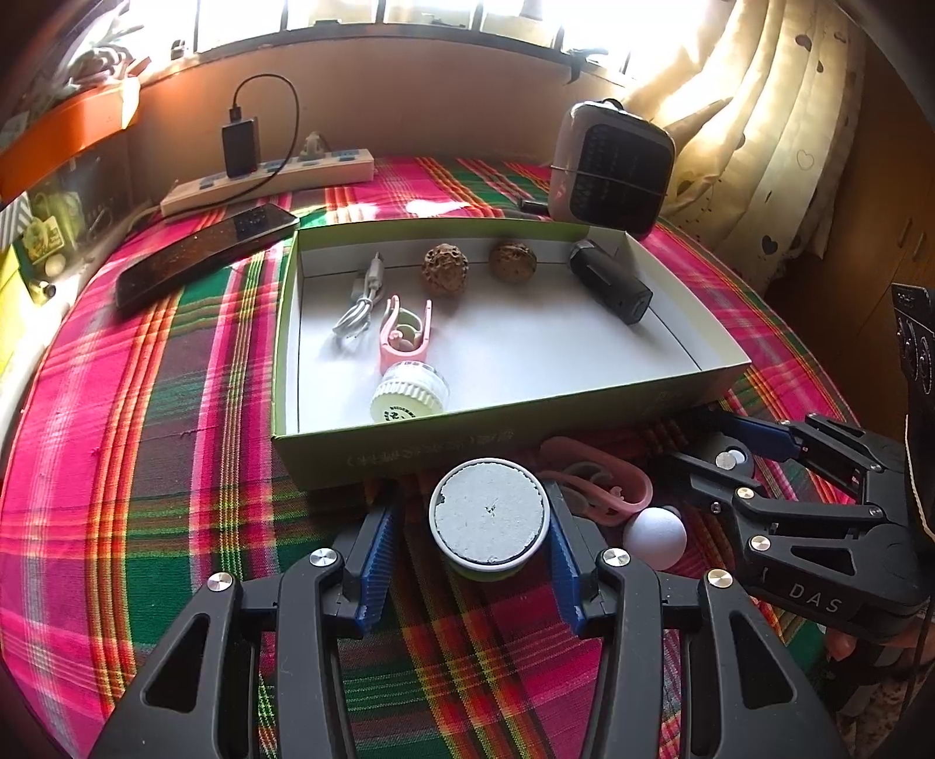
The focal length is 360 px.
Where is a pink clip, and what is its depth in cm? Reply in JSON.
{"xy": [404, 333], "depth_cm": 16.4}
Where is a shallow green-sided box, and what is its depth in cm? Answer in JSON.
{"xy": [533, 359], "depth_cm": 18.2}
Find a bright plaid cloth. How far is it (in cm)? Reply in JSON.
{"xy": [436, 681], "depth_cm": 8.7}
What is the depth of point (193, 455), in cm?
12.0
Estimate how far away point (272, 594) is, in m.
0.066
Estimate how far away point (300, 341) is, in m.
0.166
